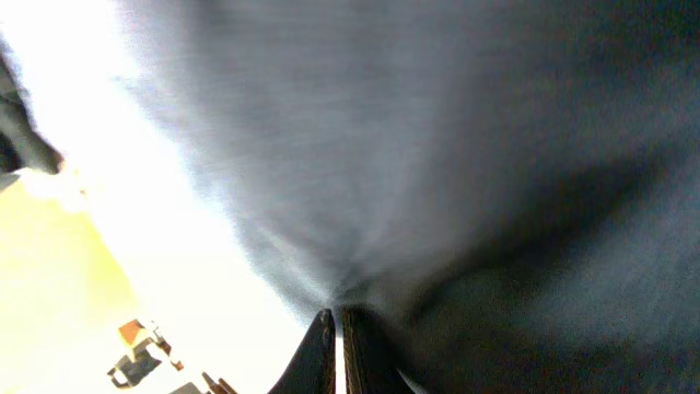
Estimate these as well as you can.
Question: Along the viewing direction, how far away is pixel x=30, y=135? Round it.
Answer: 0.28 metres from the camera.

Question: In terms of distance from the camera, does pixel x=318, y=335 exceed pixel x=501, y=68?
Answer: yes

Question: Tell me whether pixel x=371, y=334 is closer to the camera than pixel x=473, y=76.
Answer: no

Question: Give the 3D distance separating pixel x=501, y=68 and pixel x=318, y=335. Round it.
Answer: It comes to 0.06 metres.

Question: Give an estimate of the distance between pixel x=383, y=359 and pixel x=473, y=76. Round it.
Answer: 0.05 metres

